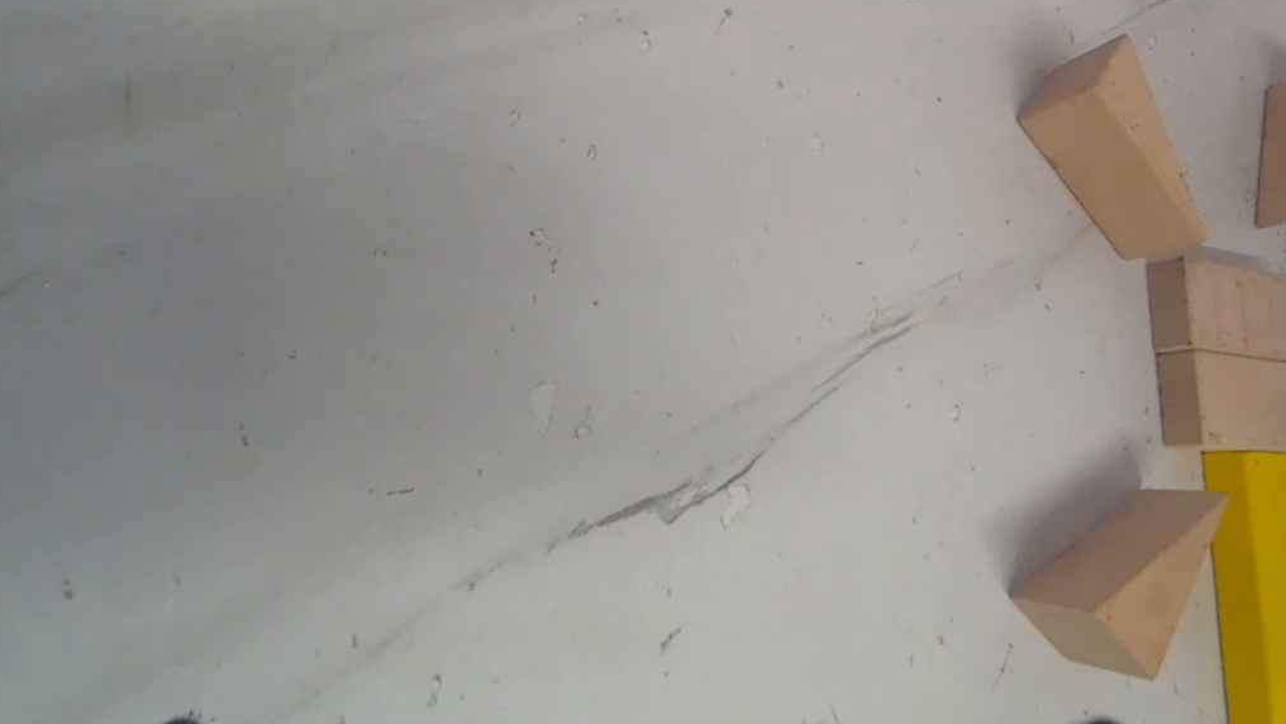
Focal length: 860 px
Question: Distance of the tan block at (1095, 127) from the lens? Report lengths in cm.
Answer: 26

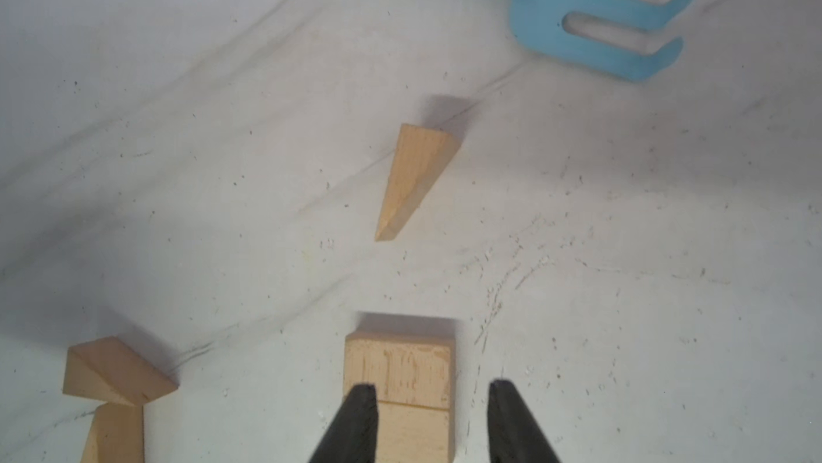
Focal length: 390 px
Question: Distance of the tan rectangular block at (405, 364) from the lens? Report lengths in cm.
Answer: 21

